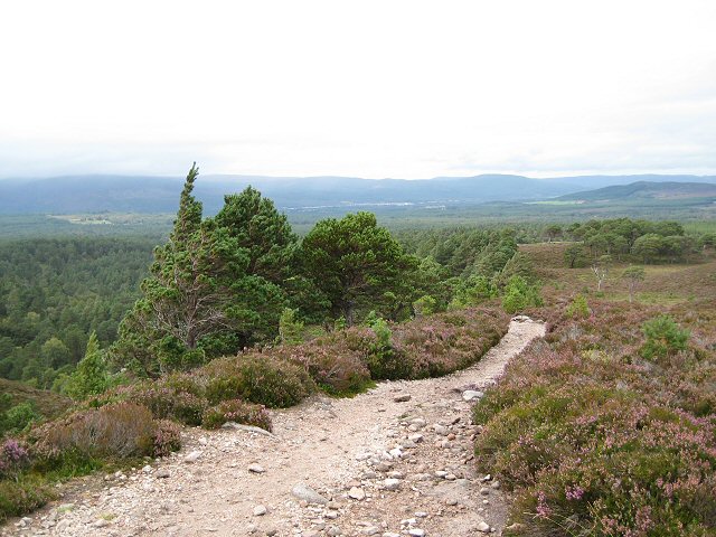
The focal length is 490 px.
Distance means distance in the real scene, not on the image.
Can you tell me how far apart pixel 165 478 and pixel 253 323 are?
51.4 ft

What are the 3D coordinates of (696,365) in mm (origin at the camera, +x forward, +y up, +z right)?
(10812, -2149, 7514)

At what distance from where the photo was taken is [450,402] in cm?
1105

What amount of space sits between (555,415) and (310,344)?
8.13 meters

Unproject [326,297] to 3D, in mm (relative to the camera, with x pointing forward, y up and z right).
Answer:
(26797, -1570, -1755)

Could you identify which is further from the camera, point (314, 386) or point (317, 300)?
point (317, 300)

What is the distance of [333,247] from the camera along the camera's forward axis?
26.8 metres

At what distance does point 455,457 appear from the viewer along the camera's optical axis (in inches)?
303

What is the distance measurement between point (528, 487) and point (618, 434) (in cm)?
137

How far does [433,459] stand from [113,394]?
6198mm

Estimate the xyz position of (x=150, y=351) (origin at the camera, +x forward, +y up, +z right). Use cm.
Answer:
(2234, -382, -952)

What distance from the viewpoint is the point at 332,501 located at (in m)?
6.14

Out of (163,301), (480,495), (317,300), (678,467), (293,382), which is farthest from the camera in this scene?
(317,300)

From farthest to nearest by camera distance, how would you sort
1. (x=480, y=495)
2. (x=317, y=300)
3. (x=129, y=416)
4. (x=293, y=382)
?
(x=317, y=300)
(x=293, y=382)
(x=129, y=416)
(x=480, y=495)

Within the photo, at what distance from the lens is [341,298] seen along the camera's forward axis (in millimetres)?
28250

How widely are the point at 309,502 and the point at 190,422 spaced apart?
345 cm

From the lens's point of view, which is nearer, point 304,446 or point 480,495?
point 480,495

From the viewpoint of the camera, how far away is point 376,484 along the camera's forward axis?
6.62m

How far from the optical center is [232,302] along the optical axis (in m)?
22.6

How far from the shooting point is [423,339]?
53.5 ft

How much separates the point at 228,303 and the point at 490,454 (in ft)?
57.1

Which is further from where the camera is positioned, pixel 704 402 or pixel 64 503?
pixel 704 402

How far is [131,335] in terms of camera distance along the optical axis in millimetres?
24141
